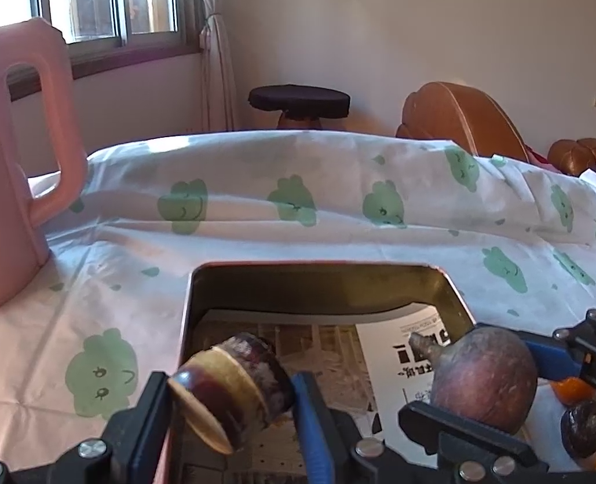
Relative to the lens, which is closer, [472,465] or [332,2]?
[472,465]

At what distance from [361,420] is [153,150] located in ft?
0.98

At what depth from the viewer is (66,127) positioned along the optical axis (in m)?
0.21

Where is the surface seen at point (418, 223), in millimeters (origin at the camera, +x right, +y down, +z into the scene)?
(122, -21, 343)

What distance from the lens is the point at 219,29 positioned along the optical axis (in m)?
1.90

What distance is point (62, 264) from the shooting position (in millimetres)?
247

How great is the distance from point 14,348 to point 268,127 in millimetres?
2284

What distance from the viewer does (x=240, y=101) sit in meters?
2.30

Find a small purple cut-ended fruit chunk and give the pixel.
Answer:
[232, 394]

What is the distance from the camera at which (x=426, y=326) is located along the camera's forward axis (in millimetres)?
208

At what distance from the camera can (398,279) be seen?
20.9cm

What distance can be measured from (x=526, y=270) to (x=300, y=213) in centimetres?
23.5

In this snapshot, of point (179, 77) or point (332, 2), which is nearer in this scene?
point (179, 77)

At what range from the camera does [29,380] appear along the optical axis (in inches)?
5.96

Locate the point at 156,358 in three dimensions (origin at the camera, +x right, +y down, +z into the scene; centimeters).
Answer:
(-8.0, 6.6, 18.3)

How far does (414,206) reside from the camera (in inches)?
13.61

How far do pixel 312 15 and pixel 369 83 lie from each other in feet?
1.94

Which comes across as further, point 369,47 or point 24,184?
point 369,47
